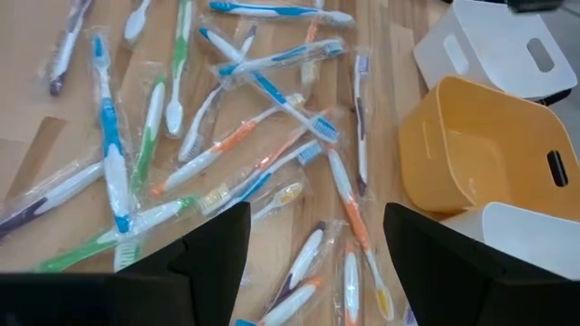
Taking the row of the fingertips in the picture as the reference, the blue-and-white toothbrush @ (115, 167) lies above it.
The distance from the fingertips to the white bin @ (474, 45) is 36cm.
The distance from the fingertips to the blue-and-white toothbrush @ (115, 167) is 18cm.
